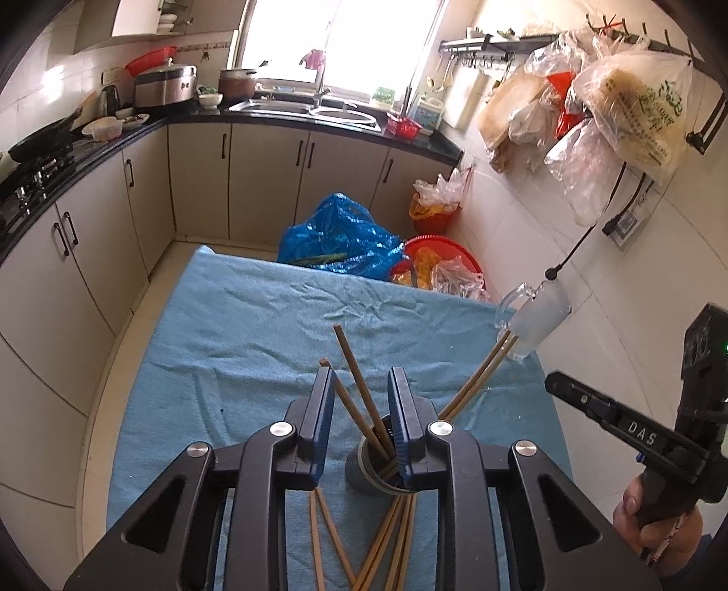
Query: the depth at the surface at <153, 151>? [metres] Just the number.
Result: 0.856
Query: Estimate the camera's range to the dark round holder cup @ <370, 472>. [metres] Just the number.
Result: 0.215
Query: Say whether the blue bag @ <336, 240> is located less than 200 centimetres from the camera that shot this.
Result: yes
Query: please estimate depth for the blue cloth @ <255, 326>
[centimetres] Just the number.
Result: 38.3
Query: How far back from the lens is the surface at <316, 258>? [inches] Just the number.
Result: 28.7
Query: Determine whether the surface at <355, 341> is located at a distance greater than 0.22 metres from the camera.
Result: yes
